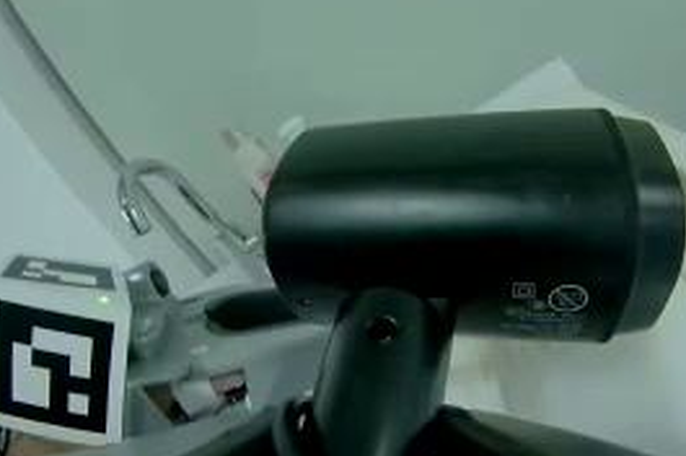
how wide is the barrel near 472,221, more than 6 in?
No

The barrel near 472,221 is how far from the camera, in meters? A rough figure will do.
~0.10 m

